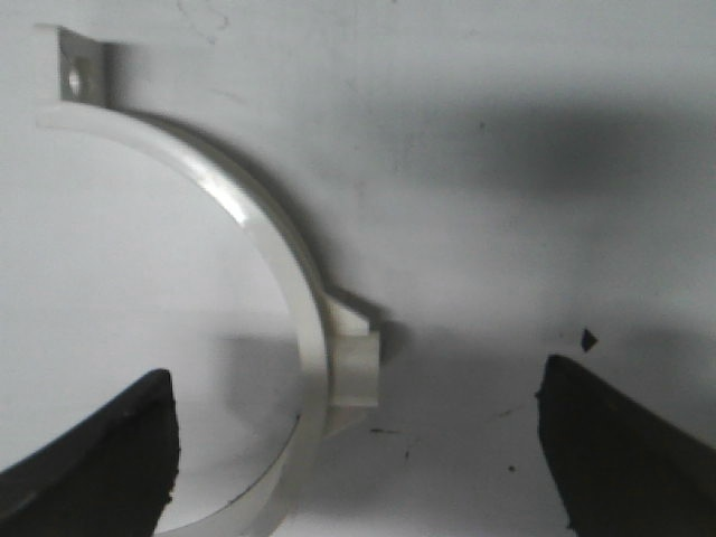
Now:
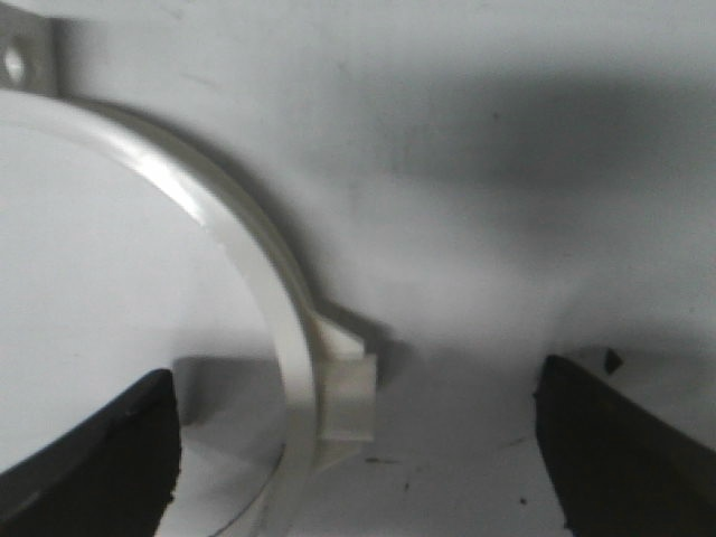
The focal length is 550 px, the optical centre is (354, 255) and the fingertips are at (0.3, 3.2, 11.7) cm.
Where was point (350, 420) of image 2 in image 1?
[357, 388]
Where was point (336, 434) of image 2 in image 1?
[344, 400]
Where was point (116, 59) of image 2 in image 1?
[157, 77]
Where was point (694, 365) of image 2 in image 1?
[665, 343]
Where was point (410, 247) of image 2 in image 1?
[408, 239]
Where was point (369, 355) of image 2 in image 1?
[373, 332]
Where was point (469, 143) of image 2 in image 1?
[460, 151]
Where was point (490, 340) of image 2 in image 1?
[482, 322]
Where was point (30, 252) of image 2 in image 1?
[77, 242]
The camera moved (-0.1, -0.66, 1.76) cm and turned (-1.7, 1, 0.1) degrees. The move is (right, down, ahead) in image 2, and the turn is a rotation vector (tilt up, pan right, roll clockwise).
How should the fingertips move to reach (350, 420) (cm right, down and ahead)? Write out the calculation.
Match in image 1: (357, 388)
Lens distortion: small
With the camera's turn undone = (357, 388) rotated by (1.7, -1, -0.1) degrees = (348, 371)
Parallax in y = 371 - 420 = -49 px
Pixels from centre = 371 - 255 = 116 px
Depth = (focal length * move down - pixels from centre * move ahead) / parallax = (550 * (-0.66) - 116 * 1.76) / (-49) = (-363 - 204.16) / (-49) = -567.16 / (-49) = 11.6 cm
Right of the camera = (x - centre x) * depth / focal length = (350 - 354) * 11.6 / 550 = -0.1 cm
Down from the camera = (y - centre y) * depth / focal length = (420 - 255) * 11.6 / 550 = 3.5 cm
Offset = (right, down, depth) - fingertips = (-0.1, 3.5, 11.6) - (0.3, 3.2, 11.7) = (-0.4, 0.3, -0.1) cm
Between the fingers? yes
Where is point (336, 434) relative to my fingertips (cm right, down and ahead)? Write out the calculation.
Match in image 1: (344, 400)
Lens distortion: small
With the camera's turn undone = (344, 400) rotated by (1.7, -1, -0.1) degrees = (335, 383)
Parallax in y = 383 - 434 = -51 px
Pixels from centre = 383 - 255 = 128 px
Depth = (focal length * move down - pixels from centre * move ahead) / parallax = (550 * (-0.66) - 128 * 1.76) / (-51) = (-363 - 225.28) / (-51) = -588.28 / (-51) = 11.5 cm
Right of the camera = (x - centre x) * depth / focal length = (336 - 354) * 11.5 / 550 = -0.4 cm
Down from the camera = (y - centre y) * depth / focal length = (434 - 255) * 11.5 / 550 = 3.7 cm
Offset = (right, down, depth) - fingertips = (-0.4, 3.7, 11.5) - (0.3, 3.2, 11.7) = (-0.7, 0.5, -0.2) cm
Between the fingers? yes
